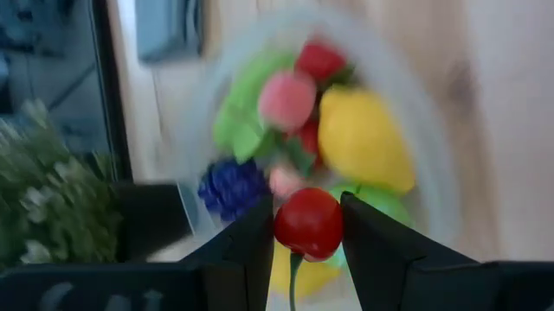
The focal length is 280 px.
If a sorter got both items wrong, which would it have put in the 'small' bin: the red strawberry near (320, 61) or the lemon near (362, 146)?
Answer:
The lemon.
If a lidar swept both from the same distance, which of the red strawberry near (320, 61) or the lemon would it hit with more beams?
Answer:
The lemon.
